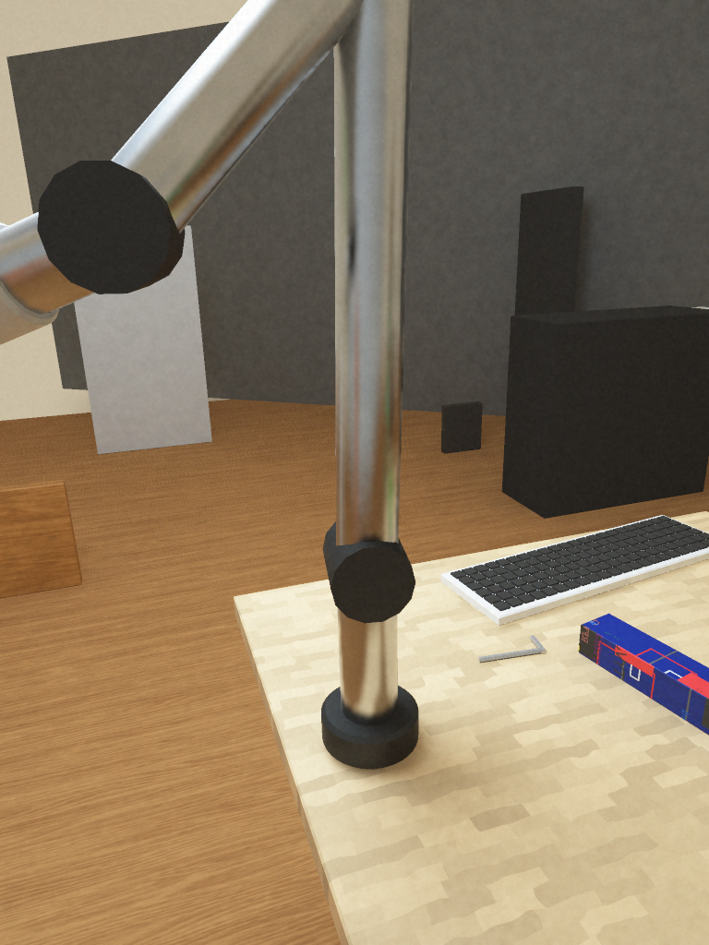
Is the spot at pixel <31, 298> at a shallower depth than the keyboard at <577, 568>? yes
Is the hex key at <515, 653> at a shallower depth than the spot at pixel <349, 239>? no
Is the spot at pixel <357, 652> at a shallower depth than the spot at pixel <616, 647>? yes
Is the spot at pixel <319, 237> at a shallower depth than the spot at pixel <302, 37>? no
